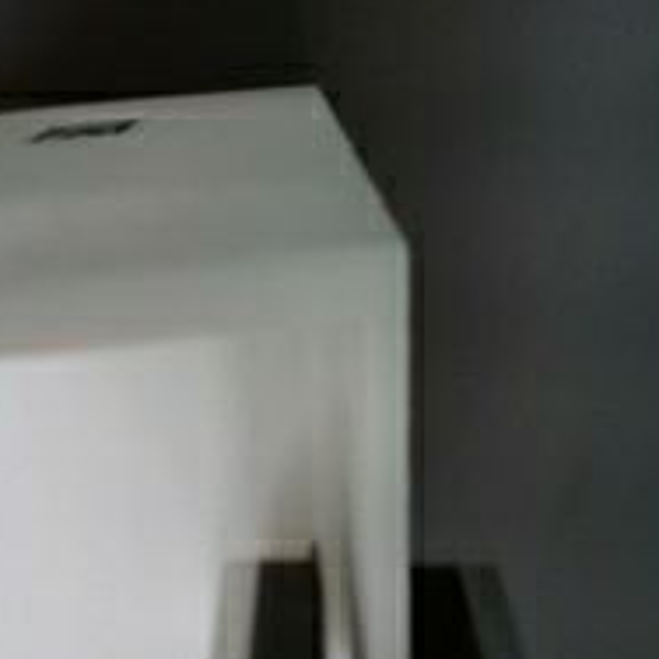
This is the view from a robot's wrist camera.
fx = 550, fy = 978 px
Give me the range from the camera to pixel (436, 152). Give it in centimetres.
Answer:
Roughly 17.6 centimetres.
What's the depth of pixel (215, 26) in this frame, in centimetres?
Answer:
About 16.4 centimetres.
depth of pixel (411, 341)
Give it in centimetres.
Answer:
Estimated at 18.6 centimetres.
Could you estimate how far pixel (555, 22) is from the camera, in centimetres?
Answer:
It's about 17.4 centimetres away.
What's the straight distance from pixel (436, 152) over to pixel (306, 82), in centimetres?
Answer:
About 4.3 centimetres apart.
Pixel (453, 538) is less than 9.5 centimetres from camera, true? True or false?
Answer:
False
